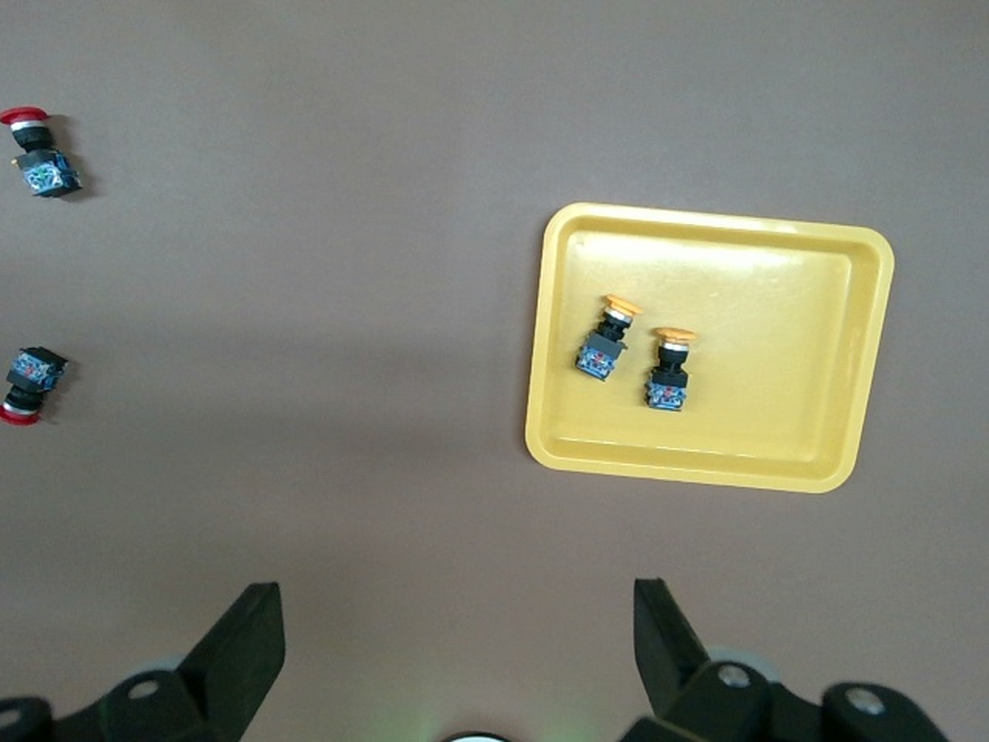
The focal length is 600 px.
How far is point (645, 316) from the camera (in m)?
0.605
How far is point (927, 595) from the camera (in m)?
0.643
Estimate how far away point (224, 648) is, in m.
0.118
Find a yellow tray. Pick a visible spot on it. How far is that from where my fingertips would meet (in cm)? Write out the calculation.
Where the fingertips would meet: pixel (458, 591), depth ≈ 16.4 cm
Yellow tray: pixel (781, 300), depth ≈ 59.7 cm
Ahead = object depth - fingertip depth = 59.7 - 16.4 = 43.3 cm
Right of the fingertips ≈ 29.4 cm
Down from the fingertips ≈ -13.3 cm
Distance = √(ahead² + right² + down²) = √(43.3² + 29.4² + (-13.3)²) = 54.0 cm
